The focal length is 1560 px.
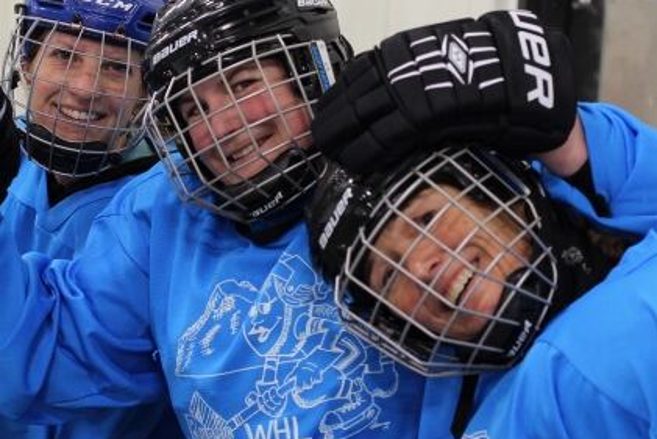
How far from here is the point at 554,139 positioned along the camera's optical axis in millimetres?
1423

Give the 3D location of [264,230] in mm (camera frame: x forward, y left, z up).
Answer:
(1733, 71, -12)

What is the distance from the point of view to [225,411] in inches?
66.2

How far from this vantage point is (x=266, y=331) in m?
1.69

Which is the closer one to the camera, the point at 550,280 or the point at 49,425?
the point at 550,280

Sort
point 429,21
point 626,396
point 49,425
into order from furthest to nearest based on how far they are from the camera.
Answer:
point 429,21
point 49,425
point 626,396

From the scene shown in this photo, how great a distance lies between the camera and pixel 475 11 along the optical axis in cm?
405

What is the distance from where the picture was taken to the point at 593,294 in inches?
54.8

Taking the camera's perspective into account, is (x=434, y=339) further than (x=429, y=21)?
No

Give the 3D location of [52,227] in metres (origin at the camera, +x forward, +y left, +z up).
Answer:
(2.13, 0.38, -0.01)

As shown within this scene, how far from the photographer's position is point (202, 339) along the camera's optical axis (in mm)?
1712

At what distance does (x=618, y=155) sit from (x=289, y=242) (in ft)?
1.29

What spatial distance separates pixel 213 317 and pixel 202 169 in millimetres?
164

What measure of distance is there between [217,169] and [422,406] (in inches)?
13.2

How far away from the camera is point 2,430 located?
77.5 inches

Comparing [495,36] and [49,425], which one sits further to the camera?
[49,425]

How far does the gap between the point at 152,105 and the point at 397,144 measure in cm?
43

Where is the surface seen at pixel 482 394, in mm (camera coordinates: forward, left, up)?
(1539, -151, -171)

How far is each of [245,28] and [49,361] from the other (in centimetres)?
45

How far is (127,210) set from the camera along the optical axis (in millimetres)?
1885

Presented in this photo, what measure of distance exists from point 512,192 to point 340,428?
36 cm

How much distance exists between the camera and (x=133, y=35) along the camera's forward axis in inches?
84.1

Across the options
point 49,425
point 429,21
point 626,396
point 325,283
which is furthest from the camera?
point 429,21
